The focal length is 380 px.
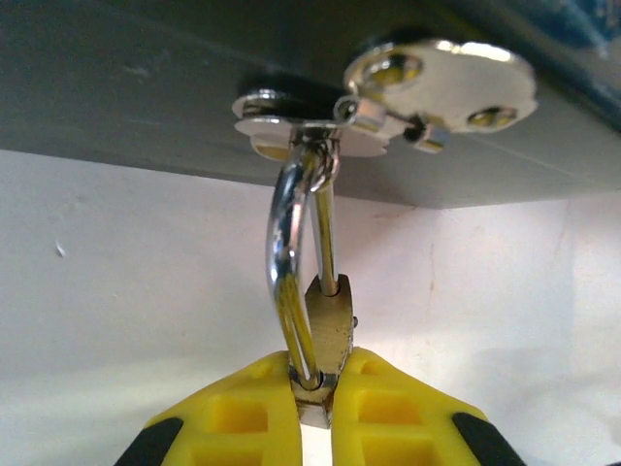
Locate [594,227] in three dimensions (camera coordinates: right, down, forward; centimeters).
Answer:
(21.1, -0.2, 28.1)

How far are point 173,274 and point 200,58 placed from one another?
66 millimetres

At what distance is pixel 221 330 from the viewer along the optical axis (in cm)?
10.4

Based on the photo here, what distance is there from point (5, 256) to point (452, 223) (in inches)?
6.19

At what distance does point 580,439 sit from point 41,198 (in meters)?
0.336

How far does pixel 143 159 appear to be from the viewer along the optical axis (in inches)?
3.30

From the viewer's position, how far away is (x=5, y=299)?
0.250ft

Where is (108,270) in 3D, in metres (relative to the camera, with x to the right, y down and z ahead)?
(-0.047, 0.009, 0.088)

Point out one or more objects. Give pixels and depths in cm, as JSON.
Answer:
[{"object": "shiny silver clasp", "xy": [388, 91], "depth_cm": 4.5}, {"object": "small brass-gold padlock", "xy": [330, 316], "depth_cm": 8.4}]

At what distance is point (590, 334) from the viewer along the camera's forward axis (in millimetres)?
273

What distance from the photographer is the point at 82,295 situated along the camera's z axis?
84mm

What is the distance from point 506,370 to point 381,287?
0.108 metres

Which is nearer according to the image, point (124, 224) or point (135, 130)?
point (135, 130)

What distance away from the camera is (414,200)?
132 millimetres

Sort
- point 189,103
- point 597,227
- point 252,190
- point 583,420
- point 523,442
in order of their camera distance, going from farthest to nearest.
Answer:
point 597,227, point 583,420, point 523,442, point 252,190, point 189,103

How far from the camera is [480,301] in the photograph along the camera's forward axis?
0.184 meters

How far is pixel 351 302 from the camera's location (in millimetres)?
87

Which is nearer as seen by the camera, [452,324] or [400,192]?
[400,192]
